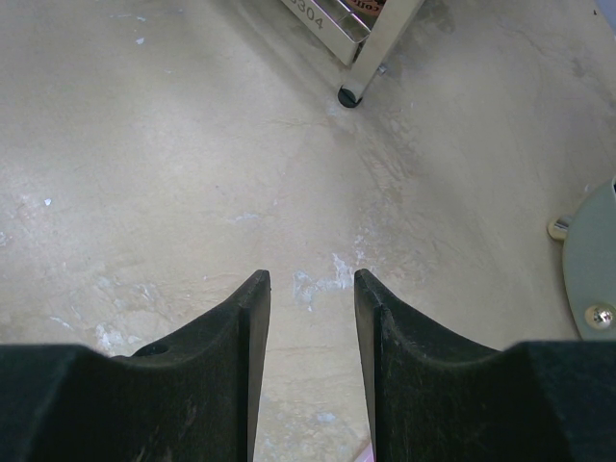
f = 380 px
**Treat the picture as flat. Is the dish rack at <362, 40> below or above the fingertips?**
Above.

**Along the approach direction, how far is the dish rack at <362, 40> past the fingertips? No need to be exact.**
About 22 centimetres.

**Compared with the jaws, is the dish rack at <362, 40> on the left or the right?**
Right.

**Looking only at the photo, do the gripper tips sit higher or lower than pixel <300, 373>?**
Higher.

